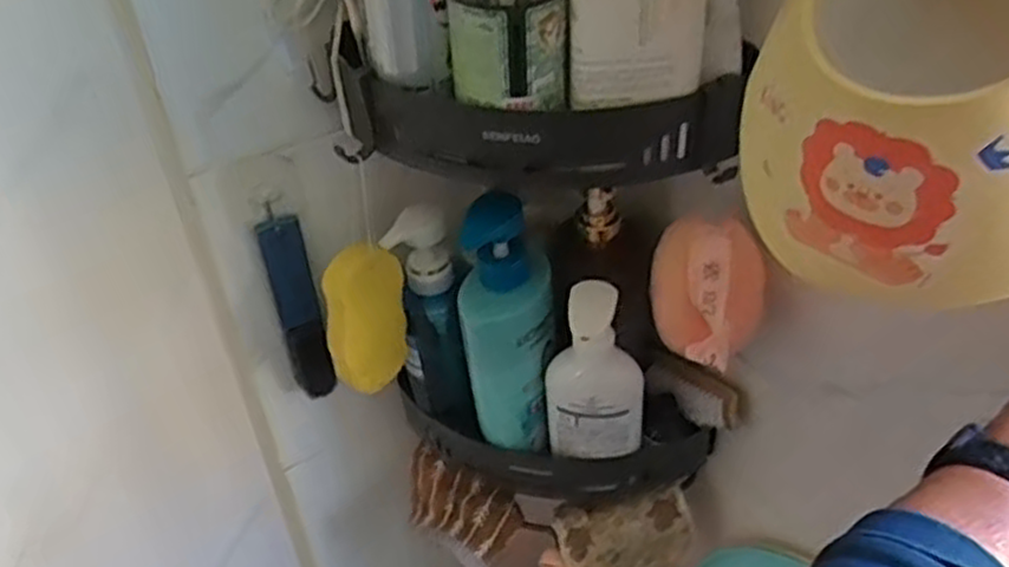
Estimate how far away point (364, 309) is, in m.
0.594
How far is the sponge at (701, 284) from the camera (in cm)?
54.8
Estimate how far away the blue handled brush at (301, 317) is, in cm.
64.8
